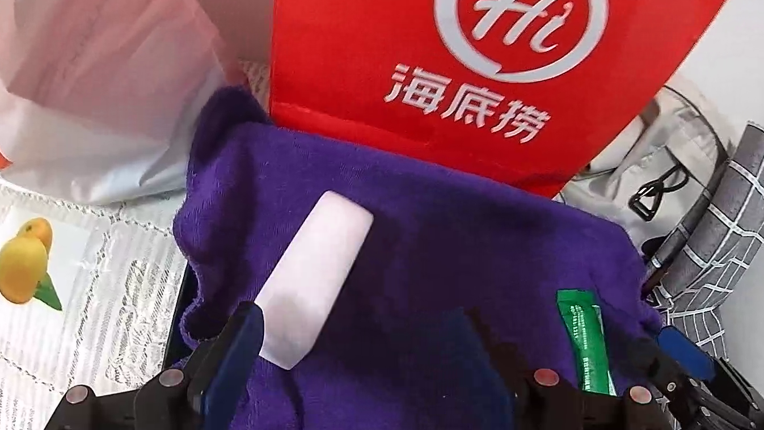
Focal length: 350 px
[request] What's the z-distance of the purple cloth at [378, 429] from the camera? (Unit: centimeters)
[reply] Roughly 16.7 cm.
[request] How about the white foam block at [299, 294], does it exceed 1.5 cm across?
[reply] yes
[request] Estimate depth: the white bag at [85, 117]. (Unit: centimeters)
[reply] Maybe 11.3 cm.
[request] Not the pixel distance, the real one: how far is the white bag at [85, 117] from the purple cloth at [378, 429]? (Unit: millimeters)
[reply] My estimate is 214 mm.
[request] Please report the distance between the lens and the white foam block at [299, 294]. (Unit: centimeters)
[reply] Somewhere near 14.2 cm.
